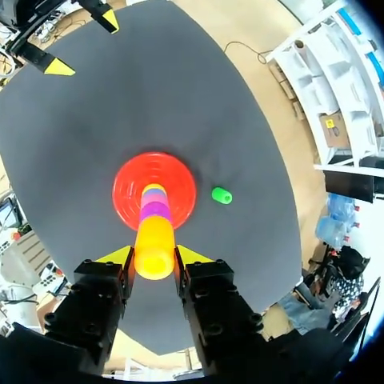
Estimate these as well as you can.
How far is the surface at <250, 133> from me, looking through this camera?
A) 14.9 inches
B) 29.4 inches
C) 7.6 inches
A

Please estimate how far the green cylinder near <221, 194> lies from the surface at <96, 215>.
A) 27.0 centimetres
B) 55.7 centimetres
A

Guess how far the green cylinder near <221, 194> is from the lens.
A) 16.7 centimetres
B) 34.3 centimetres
B

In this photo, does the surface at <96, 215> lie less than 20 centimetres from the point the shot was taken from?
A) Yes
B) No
B

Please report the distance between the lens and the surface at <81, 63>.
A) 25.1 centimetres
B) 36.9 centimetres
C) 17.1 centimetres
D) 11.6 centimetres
A

